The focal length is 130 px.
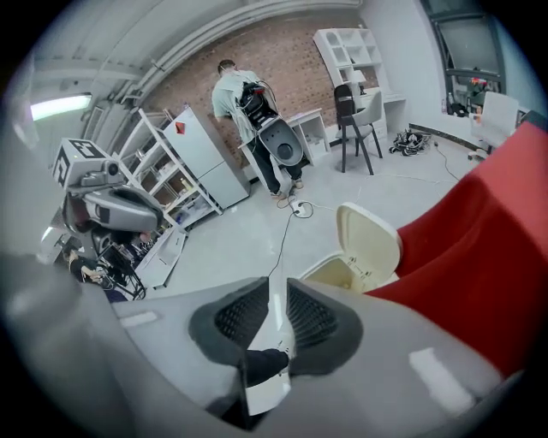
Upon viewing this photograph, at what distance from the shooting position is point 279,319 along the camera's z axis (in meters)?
0.686

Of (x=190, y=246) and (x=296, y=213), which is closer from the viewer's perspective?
(x=296, y=213)

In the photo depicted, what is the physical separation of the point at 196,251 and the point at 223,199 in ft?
2.927

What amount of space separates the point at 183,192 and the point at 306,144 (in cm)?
208.9

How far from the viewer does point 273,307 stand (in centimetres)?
75.4

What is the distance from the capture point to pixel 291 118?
61.35 inches

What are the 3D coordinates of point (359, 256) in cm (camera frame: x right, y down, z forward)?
(24.9, 12.3, 33.8)

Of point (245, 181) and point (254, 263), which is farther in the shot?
point (245, 181)

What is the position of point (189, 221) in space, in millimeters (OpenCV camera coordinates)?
(-1558, 107, 2067)

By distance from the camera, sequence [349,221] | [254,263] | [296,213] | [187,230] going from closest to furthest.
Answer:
[349,221] < [254,263] < [296,213] < [187,230]

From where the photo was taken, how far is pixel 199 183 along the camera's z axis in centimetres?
179.7

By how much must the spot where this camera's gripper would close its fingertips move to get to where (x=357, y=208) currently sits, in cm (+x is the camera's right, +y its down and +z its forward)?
(17.0, -6.7, 12.8)

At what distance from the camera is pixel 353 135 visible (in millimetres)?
1039

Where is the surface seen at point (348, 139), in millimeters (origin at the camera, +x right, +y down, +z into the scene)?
(1347, -1416, 2034)

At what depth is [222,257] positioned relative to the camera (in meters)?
1.301

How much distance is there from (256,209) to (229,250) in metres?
0.629

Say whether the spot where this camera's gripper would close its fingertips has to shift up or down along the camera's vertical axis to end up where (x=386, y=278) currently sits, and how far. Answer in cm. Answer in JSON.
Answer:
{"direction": "down", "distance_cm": 10.1}

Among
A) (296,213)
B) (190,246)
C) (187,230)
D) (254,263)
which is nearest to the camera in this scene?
(254,263)

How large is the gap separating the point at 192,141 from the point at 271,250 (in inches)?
65.59

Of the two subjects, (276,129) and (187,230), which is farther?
(187,230)

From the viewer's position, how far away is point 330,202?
116.0 cm

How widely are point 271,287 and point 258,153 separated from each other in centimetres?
123.9

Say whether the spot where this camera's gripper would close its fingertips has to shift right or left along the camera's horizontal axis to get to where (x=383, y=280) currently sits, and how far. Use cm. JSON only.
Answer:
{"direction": "right", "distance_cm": 28.5}

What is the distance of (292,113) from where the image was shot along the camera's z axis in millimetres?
1764

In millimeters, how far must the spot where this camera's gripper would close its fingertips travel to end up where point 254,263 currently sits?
1033

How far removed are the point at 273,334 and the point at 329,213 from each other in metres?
1.004

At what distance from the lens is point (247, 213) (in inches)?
66.86
